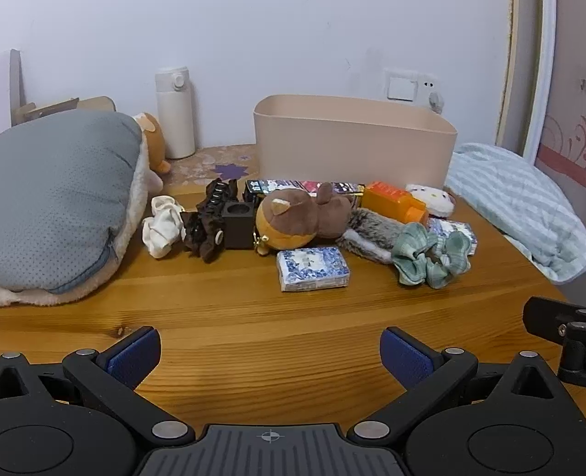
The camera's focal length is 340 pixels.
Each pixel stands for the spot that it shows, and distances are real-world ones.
**Question:** If I drew a straight line from pixel (369, 246) to pixel (524, 97), how long would it be? Tell me briefly.
**Answer:** roughly 73.5 cm

**Question:** Distance between pixel (544, 380) and pixel (379, 31) please
Tell me briefly.
**Answer:** ~78.8 cm

**Question:** So how far away from us is pixel (275, 183) in this picture? Tell me briefly.
**Answer:** Pixel (275, 183) sits about 39.7 cm away.

**Question:** I want to know how far pixel (369, 246) is from the camera. Tell me briefly.
**Answer:** It's about 36.5 cm away.

**Question:** Which has the larger distance to the camera, pixel (273, 370) or pixel (379, 31)? Tell me briefly.
**Answer:** Probably pixel (379, 31).

**Question:** Guess how far pixel (524, 97) is from the lens. Tell me briefly.
**Answer:** That's 69.8 cm.

